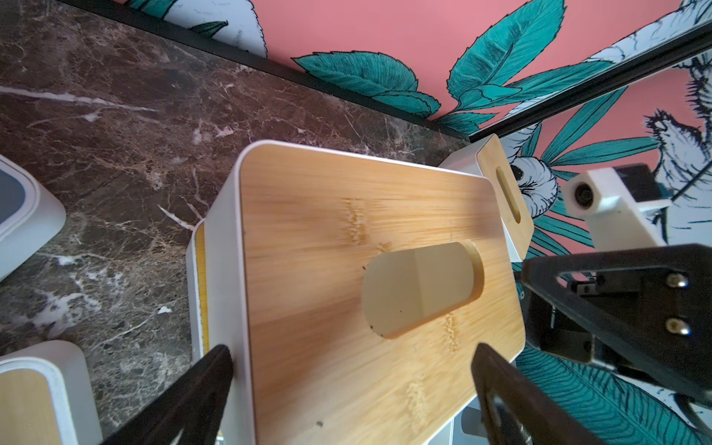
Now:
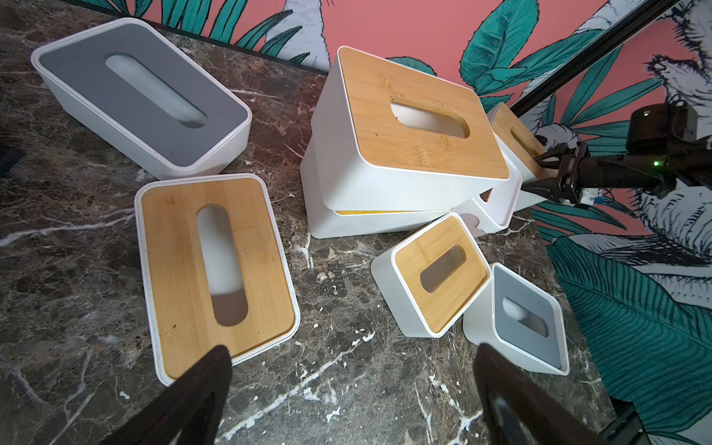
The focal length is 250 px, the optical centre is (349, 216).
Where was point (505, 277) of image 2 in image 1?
hidden
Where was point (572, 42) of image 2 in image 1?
[578, 70]
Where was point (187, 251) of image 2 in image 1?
out of view
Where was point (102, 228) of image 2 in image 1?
out of view
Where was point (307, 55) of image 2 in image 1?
[224, 25]
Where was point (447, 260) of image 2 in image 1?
hidden
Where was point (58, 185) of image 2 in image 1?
out of view
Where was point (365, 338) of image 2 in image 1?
out of view
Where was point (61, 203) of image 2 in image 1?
out of view
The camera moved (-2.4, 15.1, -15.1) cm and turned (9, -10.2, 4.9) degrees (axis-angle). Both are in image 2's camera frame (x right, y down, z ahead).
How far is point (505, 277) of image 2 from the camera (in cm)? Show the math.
Match in image 1: hidden, so can't triangulate
Estimated depth ≈ 43.2 cm
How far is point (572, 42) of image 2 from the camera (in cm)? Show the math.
Match in image 1: (578, 70)
Lens distortion: small, but non-square pixels can throw off triangulation
Estimated depth ≈ 58.2 cm
